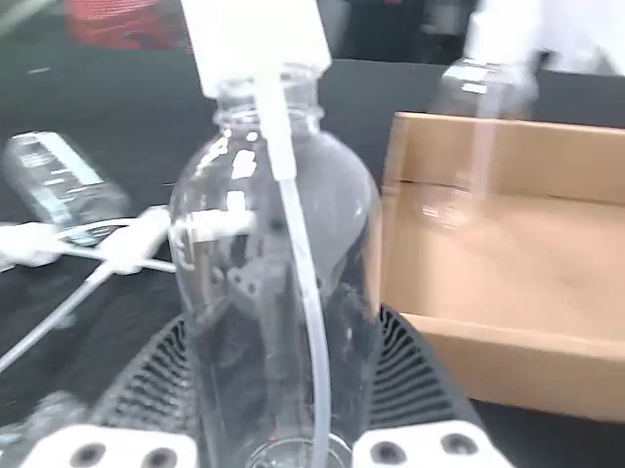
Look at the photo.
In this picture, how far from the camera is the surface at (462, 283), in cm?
26.5 cm

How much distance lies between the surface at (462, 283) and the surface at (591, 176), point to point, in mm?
130 mm

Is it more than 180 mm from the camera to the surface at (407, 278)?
yes

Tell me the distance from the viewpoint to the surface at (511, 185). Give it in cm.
31.2 cm

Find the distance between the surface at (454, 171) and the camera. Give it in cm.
29.3 cm

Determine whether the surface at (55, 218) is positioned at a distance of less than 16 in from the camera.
yes

